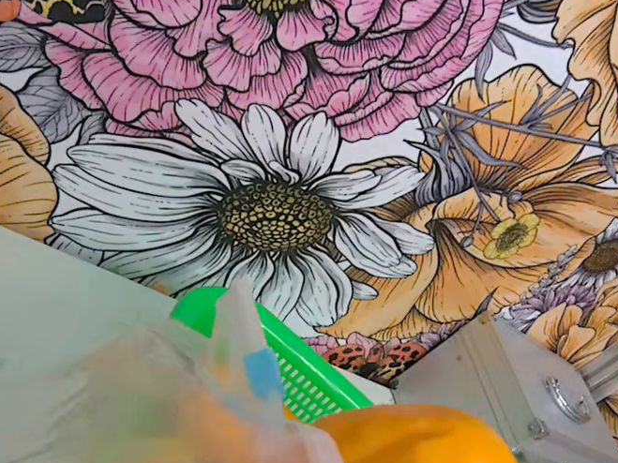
The actual distance between the surface at (x=28, y=141) and the surface at (x=418, y=261) is close to 36.5 cm.
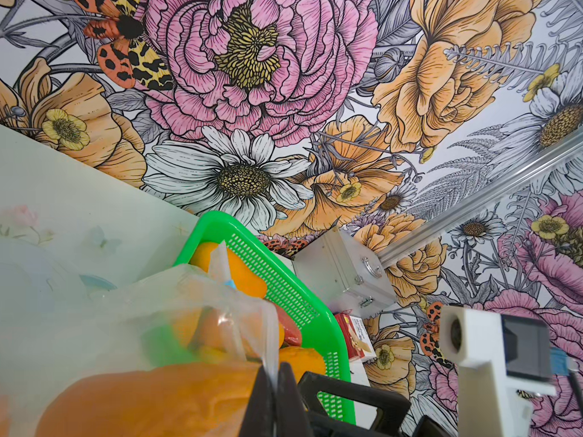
The actual distance between the surface at (x=277, y=30) and the surface at (x=186, y=131) is close to 19.6 cm.
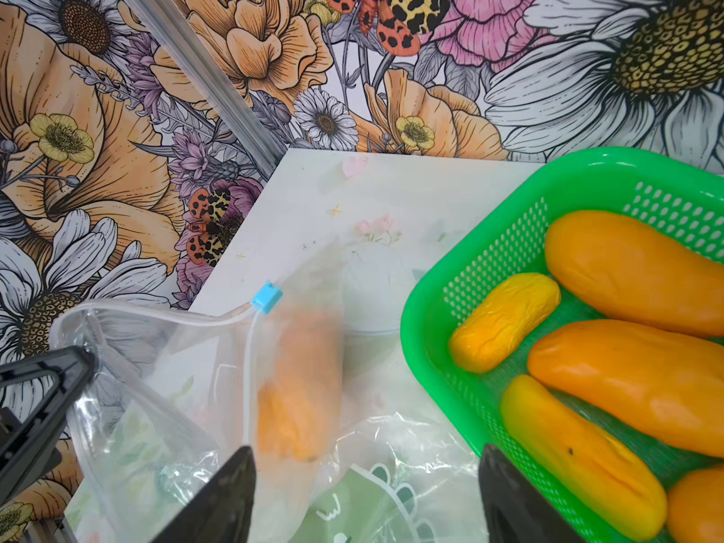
The actual distance between the surface at (x=655, y=305) and the surface at (x=272, y=135) is close to 65.0 cm.
